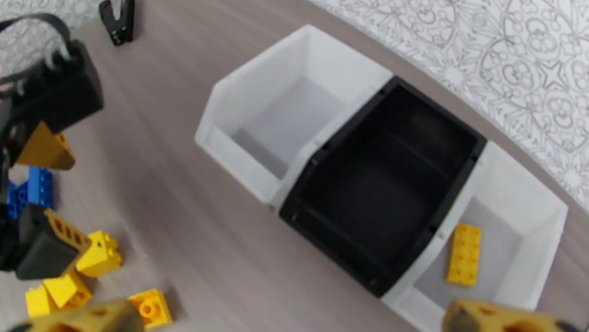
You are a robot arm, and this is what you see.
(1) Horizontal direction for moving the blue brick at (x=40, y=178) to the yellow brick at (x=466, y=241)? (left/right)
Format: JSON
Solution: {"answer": "right"}
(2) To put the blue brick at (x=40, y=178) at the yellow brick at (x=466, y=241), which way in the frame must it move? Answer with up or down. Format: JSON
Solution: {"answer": "down"}
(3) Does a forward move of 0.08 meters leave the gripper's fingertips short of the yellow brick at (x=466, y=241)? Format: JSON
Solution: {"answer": true}
